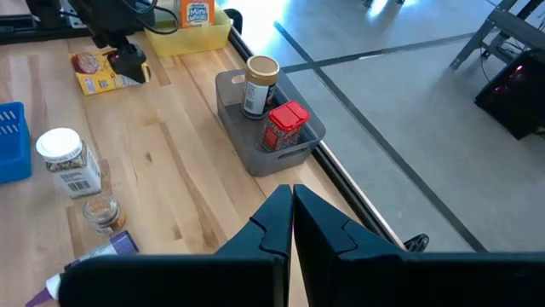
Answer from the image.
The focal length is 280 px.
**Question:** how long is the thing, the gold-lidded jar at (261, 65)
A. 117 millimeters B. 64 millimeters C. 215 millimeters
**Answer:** A

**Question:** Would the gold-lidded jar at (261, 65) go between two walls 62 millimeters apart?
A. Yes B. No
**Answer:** A

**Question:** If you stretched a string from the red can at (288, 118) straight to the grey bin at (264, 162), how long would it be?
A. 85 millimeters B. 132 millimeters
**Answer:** A

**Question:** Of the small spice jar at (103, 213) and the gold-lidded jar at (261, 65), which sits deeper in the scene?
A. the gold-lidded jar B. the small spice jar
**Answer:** A

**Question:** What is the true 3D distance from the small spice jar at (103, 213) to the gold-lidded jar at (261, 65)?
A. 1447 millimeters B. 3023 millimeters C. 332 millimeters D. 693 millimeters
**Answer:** C

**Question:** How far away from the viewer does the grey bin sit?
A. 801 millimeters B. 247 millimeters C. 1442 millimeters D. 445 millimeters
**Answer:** D

